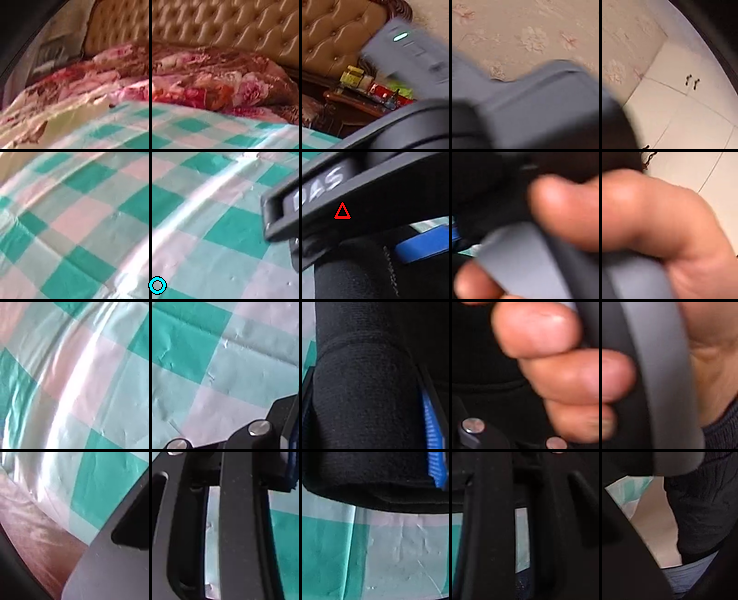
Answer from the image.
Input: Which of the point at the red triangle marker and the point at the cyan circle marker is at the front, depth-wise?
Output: point at the red triangle marker
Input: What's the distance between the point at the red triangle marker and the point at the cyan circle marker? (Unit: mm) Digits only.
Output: 154
